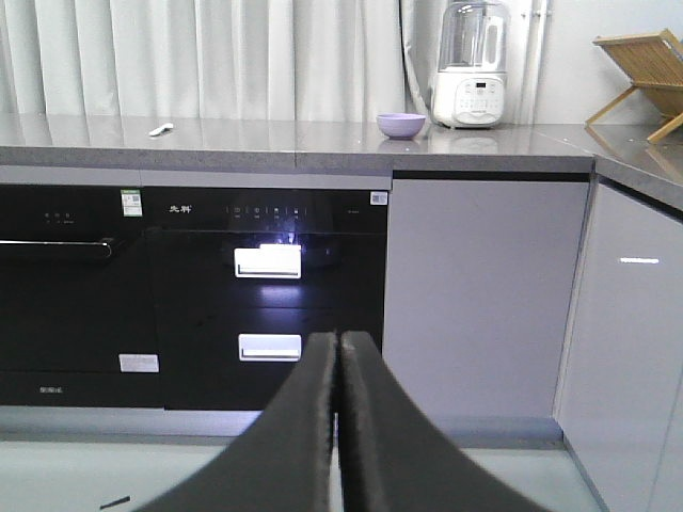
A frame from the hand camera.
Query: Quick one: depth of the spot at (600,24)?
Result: The spot at (600,24) sits about 1.689m away.
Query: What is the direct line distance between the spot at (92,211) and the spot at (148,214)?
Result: That's roughly 0.132m.
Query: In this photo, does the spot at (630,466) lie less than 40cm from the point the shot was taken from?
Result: Nope.
